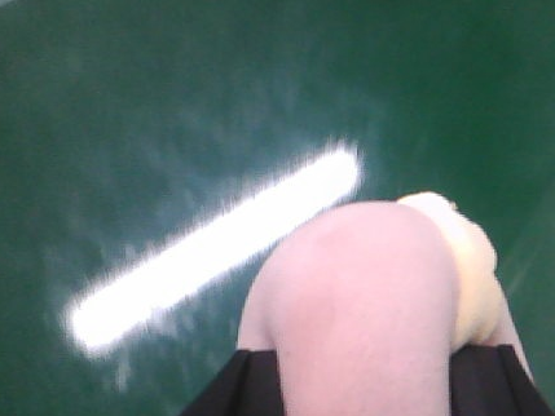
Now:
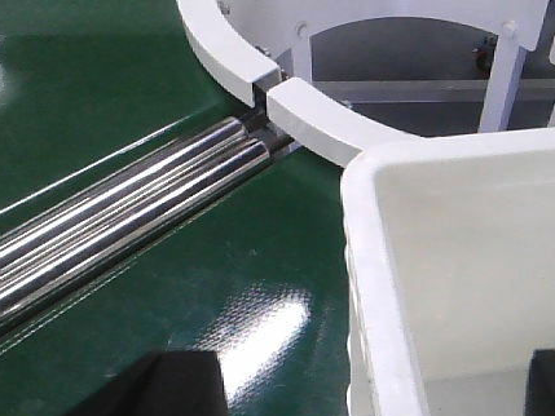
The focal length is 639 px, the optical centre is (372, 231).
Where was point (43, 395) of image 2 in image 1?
[83, 59]
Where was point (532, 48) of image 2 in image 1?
out of view
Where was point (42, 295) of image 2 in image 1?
out of view
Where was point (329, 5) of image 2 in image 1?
out of view
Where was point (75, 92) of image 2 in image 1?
out of view
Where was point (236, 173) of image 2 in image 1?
out of view
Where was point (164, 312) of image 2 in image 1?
out of view
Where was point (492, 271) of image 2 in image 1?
out of view
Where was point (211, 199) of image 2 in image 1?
out of view
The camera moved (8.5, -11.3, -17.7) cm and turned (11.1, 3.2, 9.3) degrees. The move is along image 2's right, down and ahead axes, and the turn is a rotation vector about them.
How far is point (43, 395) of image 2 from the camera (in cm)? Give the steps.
Match in image 1: (83, 59)
Lens distortion: small
Without the rotation = (83, 59) rotated by (-11.1, -3.2, -9.3) degrees = (33, 235)
Shift in y = 235 − 395 = -160 px
Pixels from centre = 235 − 231 = 4 px
Depth = (focal length × move down − pixels from centre × move ahead) / shift = (639 × (-11.3) − 4 × (-17.7)) / (-160) = (-7220.7 − (-70.8)) / (-160) = -7149.9 / (-160) = 44.7 cm
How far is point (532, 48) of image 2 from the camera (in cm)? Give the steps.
Match in image 1: out of view, so can't triangulate
Estimated depth ≈ 104.1 cm
